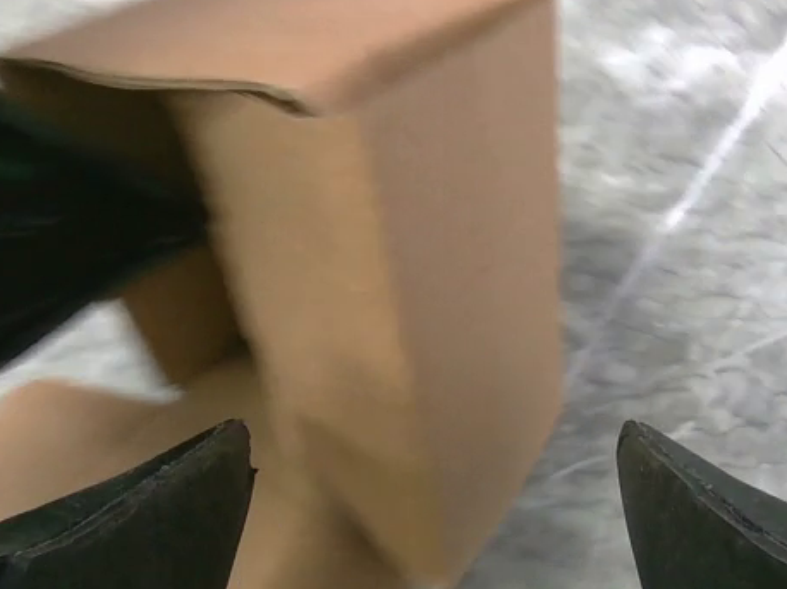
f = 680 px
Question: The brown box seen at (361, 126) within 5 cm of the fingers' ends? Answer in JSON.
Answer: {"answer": false}

